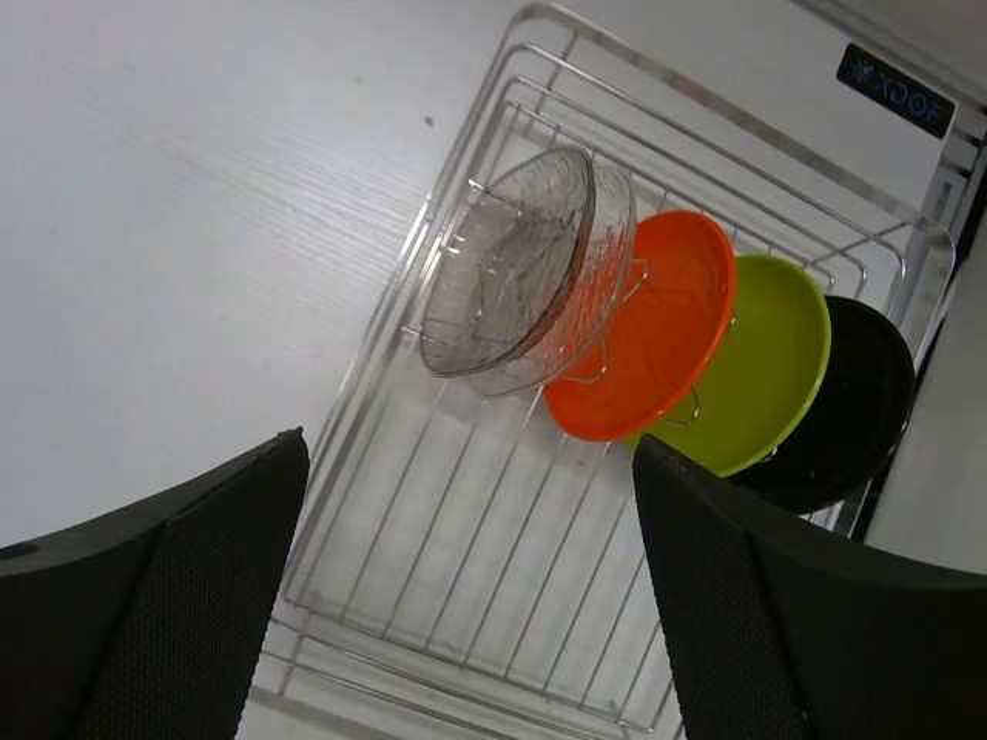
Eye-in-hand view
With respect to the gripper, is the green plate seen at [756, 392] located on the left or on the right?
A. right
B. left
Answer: A
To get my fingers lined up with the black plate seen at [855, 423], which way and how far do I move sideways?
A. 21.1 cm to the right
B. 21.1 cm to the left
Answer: A
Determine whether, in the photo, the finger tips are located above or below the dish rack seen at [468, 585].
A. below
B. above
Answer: B
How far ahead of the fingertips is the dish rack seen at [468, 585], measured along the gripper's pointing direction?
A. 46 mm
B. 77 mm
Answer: B
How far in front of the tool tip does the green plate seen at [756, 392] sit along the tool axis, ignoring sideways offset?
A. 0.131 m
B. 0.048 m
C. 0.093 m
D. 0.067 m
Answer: A
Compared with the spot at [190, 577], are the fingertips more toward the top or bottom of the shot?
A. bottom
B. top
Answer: B
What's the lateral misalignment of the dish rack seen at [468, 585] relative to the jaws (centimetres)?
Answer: 1.3 cm to the left
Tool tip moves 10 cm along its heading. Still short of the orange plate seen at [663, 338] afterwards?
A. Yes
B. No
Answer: A
